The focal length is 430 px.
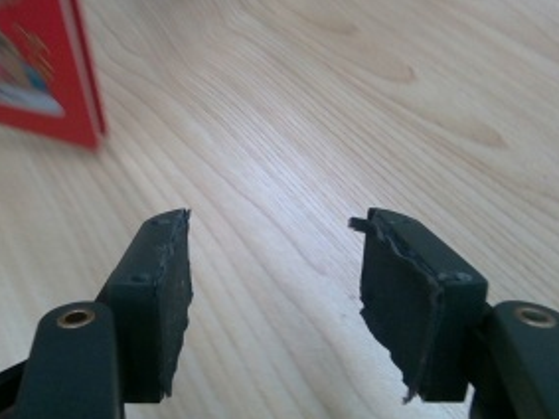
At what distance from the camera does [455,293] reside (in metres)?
0.070

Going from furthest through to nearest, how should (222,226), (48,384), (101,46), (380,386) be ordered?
(101,46) > (222,226) > (380,386) > (48,384)

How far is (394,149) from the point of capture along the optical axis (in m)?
0.191

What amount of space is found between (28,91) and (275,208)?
123 mm

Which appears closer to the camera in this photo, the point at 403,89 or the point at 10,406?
the point at 10,406

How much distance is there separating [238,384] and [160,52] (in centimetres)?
17.3

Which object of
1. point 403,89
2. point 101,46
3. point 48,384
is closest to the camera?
point 48,384

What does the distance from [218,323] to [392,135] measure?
0.110 m

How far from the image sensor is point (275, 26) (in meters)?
0.230

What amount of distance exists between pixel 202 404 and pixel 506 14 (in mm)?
227

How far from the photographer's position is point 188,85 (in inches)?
8.48

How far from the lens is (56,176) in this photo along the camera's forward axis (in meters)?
0.195

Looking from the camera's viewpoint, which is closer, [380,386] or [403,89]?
[380,386]

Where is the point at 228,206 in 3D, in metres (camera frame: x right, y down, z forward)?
(-0.022, -0.001, 0.183)

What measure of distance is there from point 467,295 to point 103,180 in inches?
6.60

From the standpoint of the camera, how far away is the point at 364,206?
179mm

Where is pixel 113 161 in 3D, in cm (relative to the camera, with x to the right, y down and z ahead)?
(-7.9, -2.3, 19.7)

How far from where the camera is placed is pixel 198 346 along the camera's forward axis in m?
0.156

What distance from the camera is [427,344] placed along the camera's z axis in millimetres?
75

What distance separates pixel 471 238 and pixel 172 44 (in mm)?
176

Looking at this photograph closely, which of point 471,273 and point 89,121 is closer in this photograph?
point 471,273

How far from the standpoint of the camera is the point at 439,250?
7.7 cm

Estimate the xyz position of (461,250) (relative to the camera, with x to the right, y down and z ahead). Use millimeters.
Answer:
(68, 15, 168)
